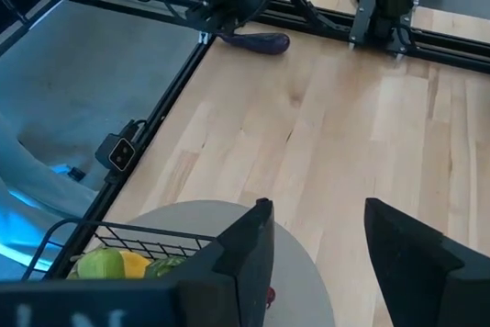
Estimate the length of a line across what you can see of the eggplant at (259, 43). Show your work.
Physical size ≈ 13.2 cm
Endpoints: (228, 43), (289, 43)
Size in pixels = 289 − 228 = 61 px
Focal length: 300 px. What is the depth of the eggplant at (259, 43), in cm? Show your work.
Depth = focal length × physical size ÷ size in pixels = 300 × 13.2 ÷ 61 = 64.9 cm
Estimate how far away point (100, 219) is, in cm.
44.9
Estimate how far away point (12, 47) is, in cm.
173.9
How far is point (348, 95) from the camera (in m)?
0.594
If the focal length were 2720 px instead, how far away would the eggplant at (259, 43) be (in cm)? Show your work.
Depth = focal length × physical size ÷ size in pixels = 2720 × 13.2 ÷ 61 = 588.6 cm
